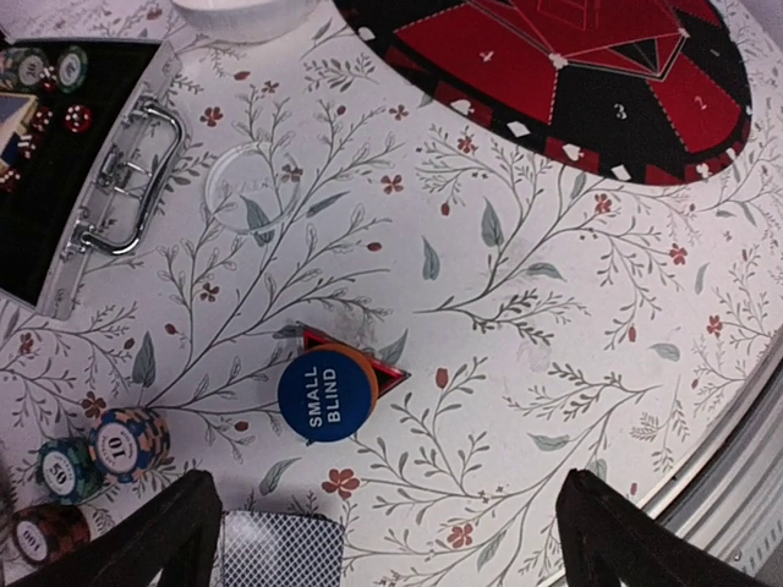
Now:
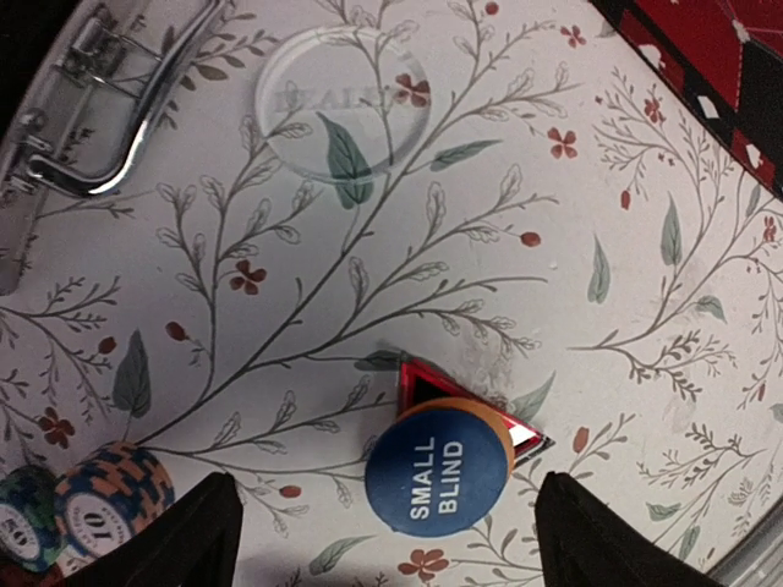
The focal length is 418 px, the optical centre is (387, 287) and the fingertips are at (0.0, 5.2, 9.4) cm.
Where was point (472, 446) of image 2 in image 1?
[343, 373]
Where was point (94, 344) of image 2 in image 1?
[121, 344]
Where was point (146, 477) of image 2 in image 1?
[151, 420]
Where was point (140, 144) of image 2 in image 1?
[145, 224]
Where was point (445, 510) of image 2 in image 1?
[333, 420]
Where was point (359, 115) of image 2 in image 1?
[262, 193]
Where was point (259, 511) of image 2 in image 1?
[223, 444]
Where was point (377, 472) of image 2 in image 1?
[285, 396]
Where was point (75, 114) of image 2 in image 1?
[104, 210]
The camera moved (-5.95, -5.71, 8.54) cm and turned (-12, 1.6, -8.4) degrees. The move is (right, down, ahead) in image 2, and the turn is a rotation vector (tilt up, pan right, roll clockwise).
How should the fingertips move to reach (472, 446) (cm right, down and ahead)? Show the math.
Same point in image 1: (343, 373)
Lens distortion: small
Corrected for the turn = (343, 373) rotated by (12, -1.6, 8.4) degrees = (327, 277)
Parallax in y = 277 - 446 = -169 px
Pixels from centre = 277 - 287 = -10 px
Depth = (focal length · move down - pixels from centre · move ahead) / parallax = (418 · (-5.71) - (-10) · 8.54) / (-169) = (-2386.78 - (-85.4)) / (-169) = -2301.38 / (-169) = 13.6 cm
Right of the camera ≈ 3.0 cm
Down from the camera ≈ 5.5 cm
Offset = (right, down, depth) - fingertips = (3.0, 5.5, 13.6) - (0.0, 5.2, 9.4) = (3.0, 0.3, 4.2) cm
Between the fingers? no
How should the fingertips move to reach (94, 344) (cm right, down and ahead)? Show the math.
Same point in image 1: (121, 344)
Lens distortion: significant, but it mostly cancels in the depth
Corrected for the turn = (121, 344) rotated by (12, -1.6, 8.4) degrees = (104, 215)
Parallax in y = 215 - 344 = -129 px
Pixels from centre = 215 - 287 = -72 px
Depth = (focal length · move down - pixels from centre · move ahead) / parallax = (418 · (-5.71) - (-72) · 8.54) / (-129) = (-2386.78 - (-614.88)) / (-129) = -1771.9 / (-129) = 13.7 cm
Right of the camera ≈ -11.6 cm
Down from the camera ≈ 2.3 cm
Offset = (right, down, depth) - fingertips = (-11.6, 2.3, 13.7) - (0.0, 5.2, 9.4) = (-11.6, -2.9, 4.3) cm
Between the fingers? no
